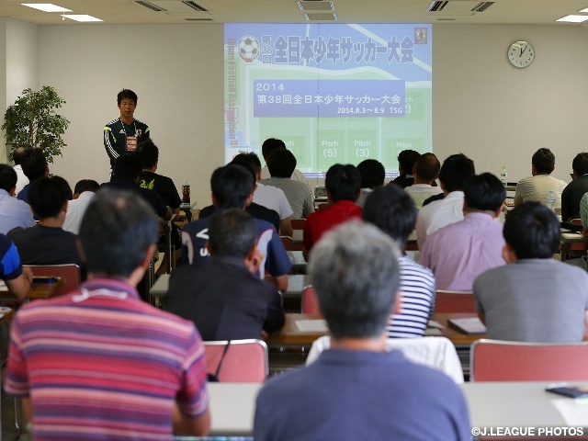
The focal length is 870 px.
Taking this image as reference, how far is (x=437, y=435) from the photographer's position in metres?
1.51

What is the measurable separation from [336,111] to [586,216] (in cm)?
681

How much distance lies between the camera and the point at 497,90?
13281 millimetres

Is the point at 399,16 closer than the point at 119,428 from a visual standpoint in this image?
No

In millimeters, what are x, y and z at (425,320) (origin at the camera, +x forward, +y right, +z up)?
(3238, 491, -371)

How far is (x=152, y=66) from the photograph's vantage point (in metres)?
13.3

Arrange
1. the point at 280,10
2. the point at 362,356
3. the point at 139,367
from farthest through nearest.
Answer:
the point at 280,10
the point at 139,367
the point at 362,356

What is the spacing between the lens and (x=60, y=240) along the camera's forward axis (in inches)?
194

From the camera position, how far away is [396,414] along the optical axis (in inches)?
58.6

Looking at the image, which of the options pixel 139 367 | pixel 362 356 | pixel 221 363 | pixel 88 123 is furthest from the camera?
pixel 88 123

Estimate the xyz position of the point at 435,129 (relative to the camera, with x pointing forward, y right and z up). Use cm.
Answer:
(1322, 214, 139)

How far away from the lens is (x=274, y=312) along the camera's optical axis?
3.20 metres

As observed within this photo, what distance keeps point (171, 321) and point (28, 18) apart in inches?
451

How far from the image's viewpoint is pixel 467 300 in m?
3.90

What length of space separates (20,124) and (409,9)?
17.8 feet

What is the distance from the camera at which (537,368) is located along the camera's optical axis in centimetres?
272

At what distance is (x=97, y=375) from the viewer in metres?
1.84

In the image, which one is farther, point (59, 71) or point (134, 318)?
point (59, 71)

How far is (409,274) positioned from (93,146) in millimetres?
10934

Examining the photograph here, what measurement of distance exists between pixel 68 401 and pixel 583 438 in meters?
1.50

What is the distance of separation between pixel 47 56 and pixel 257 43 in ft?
10.7

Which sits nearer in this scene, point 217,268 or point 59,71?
point 217,268

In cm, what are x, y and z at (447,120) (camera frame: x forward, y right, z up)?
(1324, 234, 152)
